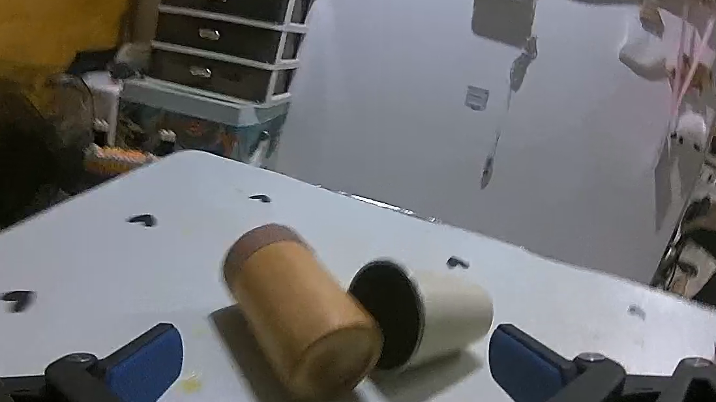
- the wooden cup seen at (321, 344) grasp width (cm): 6.5
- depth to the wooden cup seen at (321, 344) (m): 0.279
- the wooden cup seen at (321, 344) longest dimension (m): 0.132
